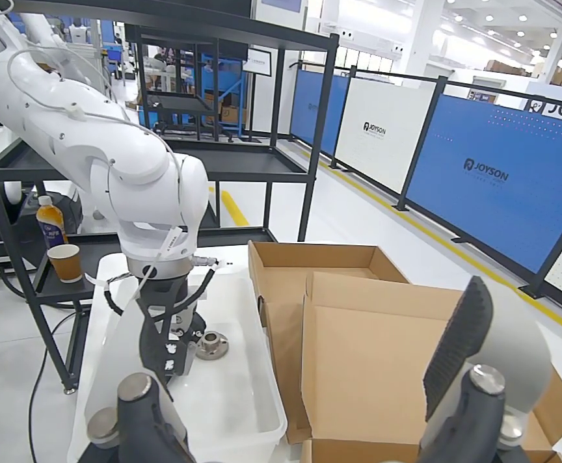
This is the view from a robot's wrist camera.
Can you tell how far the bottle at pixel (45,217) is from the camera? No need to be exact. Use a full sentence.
By my estimate, the bottle at pixel (45,217) is 4 ft from the camera.
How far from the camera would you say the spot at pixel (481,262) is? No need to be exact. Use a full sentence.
The camera sees the spot at pixel (481,262) at a depth of 7 ft.
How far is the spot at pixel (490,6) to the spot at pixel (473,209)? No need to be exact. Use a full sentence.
Between the spot at pixel (490,6) and the spot at pixel (473,209), the distance is 15 ft.
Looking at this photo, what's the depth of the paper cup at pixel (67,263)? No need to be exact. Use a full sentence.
The paper cup at pixel (67,263) sits 4 ft from the camera.
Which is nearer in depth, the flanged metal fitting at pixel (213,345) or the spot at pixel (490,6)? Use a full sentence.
Looking at the flanged metal fitting at pixel (213,345) and the spot at pixel (490,6), what sits nearer the lens is the flanged metal fitting at pixel (213,345).
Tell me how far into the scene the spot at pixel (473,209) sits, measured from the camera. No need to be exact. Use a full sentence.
The camera sees the spot at pixel (473,209) at a depth of 7 ft.
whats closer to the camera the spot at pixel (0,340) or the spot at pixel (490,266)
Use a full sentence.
For the spot at pixel (0,340) versus the spot at pixel (490,266), closer to the camera is the spot at pixel (0,340).
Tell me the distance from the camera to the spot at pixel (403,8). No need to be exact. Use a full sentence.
Measured from the camera, the spot at pixel (403,8) is 17 ft away.
